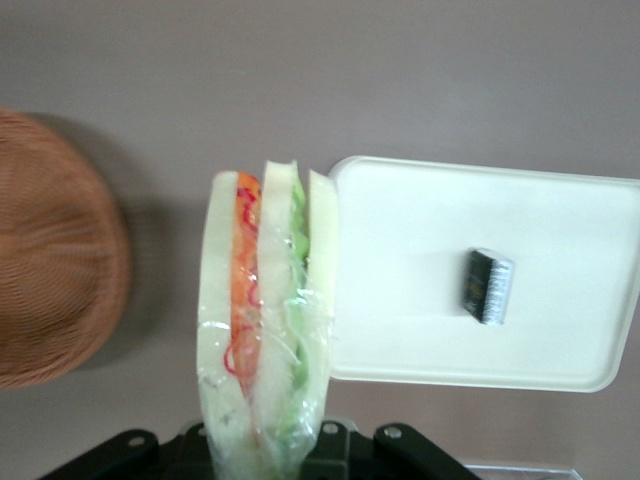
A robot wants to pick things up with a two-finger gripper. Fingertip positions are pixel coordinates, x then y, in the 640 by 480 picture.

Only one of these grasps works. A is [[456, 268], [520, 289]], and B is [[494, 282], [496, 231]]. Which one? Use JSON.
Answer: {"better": "A", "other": "finger_hits_object"}

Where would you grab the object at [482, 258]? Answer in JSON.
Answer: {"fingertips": [[460, 259], [515, 303]]}

